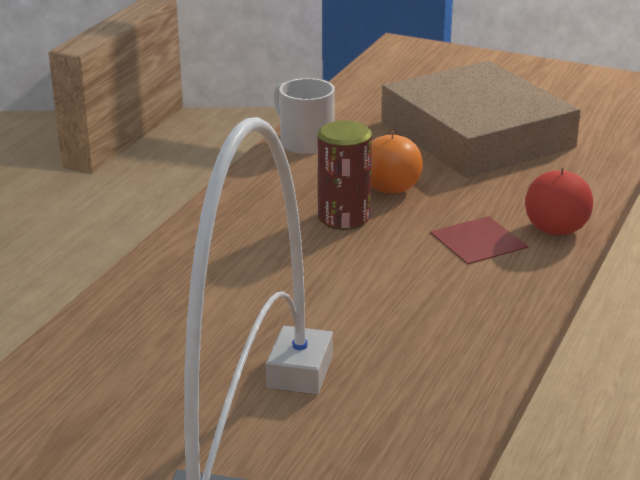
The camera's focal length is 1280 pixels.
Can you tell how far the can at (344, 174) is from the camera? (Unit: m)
About 1.54m.

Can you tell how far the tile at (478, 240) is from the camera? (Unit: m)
About 1.56m.

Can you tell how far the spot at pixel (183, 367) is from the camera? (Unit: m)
About 1.33m.

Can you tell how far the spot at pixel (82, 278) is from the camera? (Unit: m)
About 3.22m.

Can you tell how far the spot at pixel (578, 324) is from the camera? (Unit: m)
About 3.02m.

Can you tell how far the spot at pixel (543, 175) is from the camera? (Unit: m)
About 1.56m.

